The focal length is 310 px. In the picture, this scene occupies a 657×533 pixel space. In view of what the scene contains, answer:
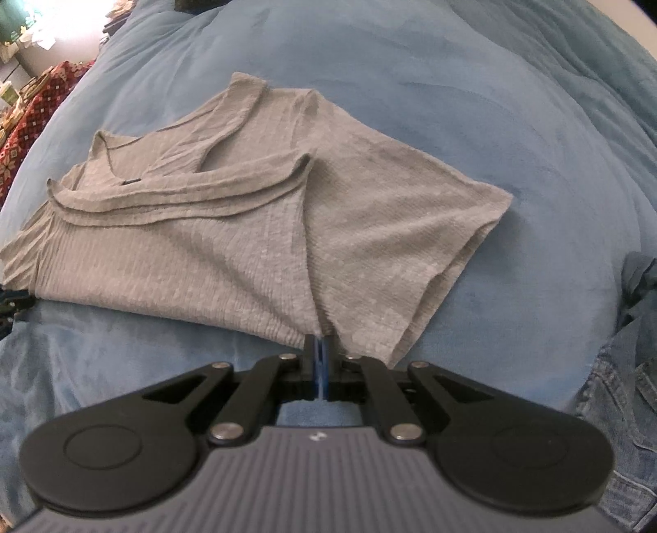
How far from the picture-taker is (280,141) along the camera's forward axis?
228 mm

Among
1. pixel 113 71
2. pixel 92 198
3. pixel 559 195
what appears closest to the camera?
pixel 559 195

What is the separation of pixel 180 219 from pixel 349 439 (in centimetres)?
22.0

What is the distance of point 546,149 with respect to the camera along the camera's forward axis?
0.615 ft

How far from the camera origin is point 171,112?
314 mm

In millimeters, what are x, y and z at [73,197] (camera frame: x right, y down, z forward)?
(-304, -92, 269)

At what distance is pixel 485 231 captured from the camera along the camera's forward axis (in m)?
0.163

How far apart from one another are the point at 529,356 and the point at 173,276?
0.814 feet

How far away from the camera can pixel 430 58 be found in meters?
0.234

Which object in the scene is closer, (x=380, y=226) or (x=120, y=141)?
(x=380, y=226)

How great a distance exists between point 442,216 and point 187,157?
22.2 cm

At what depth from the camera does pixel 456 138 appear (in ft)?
0.643

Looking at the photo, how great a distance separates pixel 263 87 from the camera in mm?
261

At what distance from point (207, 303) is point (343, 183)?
0.403 feet

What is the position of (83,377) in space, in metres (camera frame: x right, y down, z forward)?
(-0.219, 0.095, 0.202)

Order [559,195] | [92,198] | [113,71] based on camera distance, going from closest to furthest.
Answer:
[559,195] < [92,198] < [113,71]

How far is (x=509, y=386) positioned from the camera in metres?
0.143

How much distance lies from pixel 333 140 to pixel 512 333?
0.597ft

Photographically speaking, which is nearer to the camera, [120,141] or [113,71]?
[120,141]

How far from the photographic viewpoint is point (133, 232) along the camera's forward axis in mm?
237

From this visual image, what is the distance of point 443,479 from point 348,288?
13.6 cm

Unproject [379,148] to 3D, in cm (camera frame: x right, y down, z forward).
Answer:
(3.8, -8.6, 19.7)
